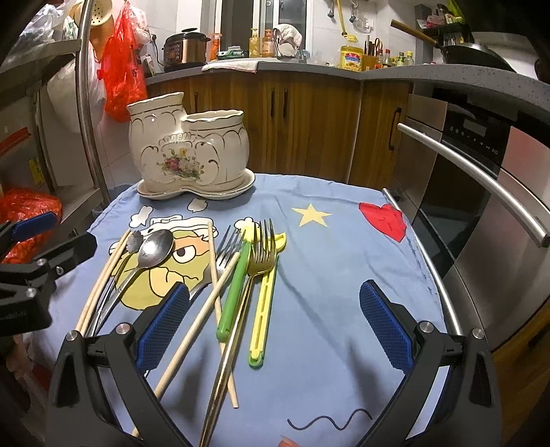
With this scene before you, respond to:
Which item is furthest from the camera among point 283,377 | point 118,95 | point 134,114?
point 118,95

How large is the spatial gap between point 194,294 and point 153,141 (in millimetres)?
190

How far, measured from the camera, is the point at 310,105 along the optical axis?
908mm

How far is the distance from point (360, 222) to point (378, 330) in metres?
0.189

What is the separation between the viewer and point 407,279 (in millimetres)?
178

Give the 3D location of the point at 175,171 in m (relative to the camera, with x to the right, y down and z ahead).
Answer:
(-0.129, -0.072, 0.255)

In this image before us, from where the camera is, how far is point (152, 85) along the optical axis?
0.851 metres

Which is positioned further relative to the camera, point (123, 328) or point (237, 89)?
point (237, 89)

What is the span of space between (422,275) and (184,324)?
236 millimetres

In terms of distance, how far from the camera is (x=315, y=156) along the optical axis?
42.28 inches

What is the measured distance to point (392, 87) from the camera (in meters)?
0.517

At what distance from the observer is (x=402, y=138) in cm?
51.1

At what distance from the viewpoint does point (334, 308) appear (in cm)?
16.0

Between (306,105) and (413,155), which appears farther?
(306,105)

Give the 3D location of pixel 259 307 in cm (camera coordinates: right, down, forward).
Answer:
(-1.0, 6.3, 15.6)

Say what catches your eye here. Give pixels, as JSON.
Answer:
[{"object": "steel oven", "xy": [481, 179]}]

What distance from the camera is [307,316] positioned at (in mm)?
155

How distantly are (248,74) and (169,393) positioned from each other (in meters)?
1.123
